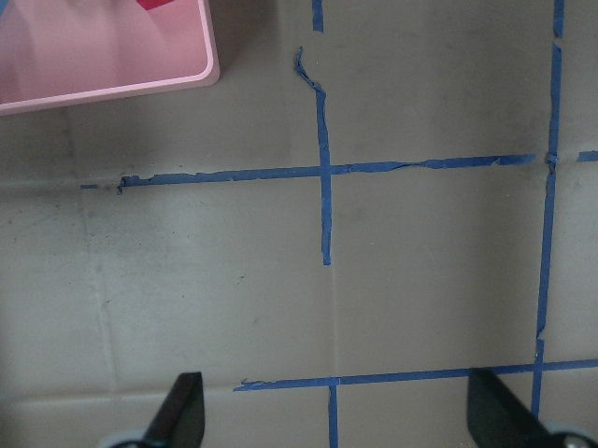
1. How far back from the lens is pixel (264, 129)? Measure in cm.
43.8
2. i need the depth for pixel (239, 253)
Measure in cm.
46.4
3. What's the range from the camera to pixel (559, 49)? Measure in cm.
43.2
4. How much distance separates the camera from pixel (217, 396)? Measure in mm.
496
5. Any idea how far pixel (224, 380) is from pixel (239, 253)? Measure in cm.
15.0
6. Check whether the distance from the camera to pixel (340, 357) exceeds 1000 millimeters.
nope
